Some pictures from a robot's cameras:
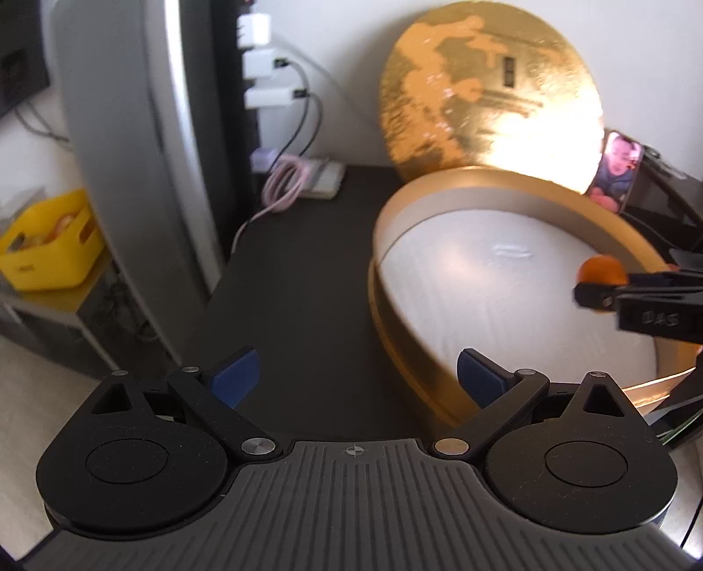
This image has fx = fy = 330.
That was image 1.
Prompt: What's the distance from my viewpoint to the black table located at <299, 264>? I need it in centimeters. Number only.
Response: 37.4

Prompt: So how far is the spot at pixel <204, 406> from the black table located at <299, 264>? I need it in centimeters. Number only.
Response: 30.6

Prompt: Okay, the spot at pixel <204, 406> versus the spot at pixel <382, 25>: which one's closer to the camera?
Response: spot at pixel <204, 406>

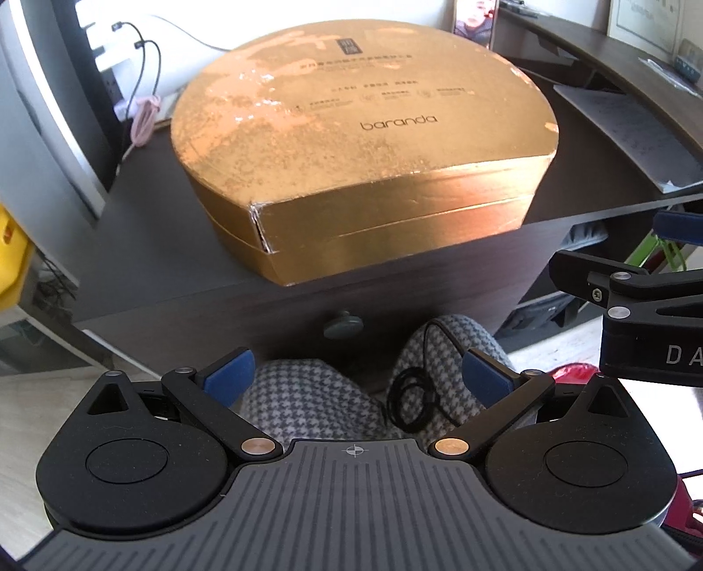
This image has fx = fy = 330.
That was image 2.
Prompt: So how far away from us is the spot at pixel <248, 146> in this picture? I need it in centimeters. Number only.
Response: 20.8

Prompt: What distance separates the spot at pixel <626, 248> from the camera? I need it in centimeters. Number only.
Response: 52.6

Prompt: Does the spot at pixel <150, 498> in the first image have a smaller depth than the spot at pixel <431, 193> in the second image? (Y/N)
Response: Y

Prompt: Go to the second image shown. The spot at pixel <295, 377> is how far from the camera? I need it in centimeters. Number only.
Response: 36.5

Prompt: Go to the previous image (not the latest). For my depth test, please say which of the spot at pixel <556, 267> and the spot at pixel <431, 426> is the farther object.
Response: spot at pixel <556, 267>

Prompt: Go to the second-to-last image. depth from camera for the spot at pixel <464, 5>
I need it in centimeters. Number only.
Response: 32.0

